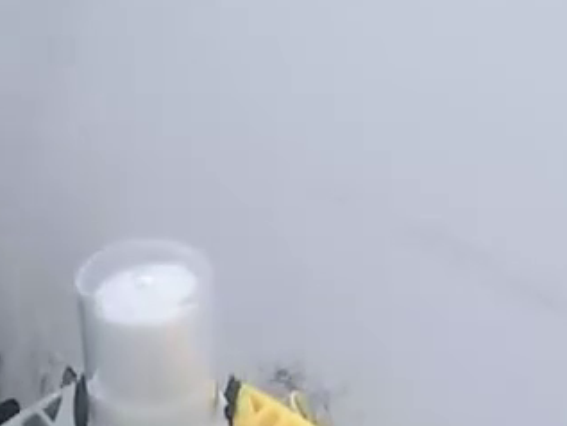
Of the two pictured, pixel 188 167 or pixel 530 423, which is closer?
pixel 530 423

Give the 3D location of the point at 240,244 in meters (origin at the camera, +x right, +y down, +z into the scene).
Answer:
(-0.053, 0.038, 1.002)

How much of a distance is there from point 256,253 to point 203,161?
0.521 feet

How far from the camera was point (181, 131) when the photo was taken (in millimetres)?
1097

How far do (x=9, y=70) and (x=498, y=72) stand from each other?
95.3cm

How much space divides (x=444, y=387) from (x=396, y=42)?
343mm

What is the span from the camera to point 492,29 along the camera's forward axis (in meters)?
0.77

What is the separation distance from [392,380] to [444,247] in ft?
0.48

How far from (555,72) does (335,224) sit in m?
0.27

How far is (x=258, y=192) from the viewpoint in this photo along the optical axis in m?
0.98

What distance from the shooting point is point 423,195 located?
2.655 feet

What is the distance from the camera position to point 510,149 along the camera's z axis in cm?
74.5

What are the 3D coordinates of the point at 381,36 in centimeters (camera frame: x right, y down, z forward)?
(9.8, -17.7, 85.8)

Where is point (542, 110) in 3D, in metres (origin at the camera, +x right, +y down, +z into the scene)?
(0.217, -0.085, 0.726)

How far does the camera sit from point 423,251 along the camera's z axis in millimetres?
806

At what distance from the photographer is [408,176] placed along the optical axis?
82.3 centimetres

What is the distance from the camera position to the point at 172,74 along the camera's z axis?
1116 millimetres

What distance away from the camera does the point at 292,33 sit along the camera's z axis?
37.45 inches

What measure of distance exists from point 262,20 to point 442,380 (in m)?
0.47
